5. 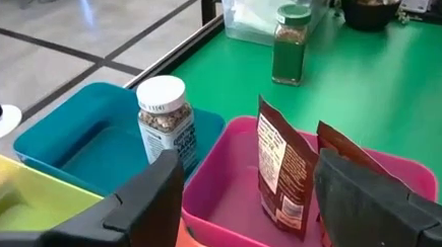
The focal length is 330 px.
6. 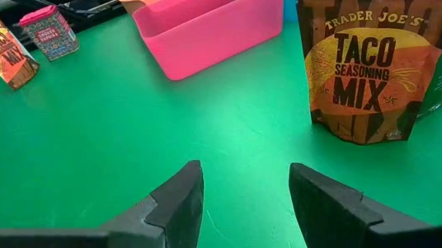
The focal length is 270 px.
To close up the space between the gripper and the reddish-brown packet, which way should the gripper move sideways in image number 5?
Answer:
Right.
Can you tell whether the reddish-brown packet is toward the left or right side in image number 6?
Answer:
Right.
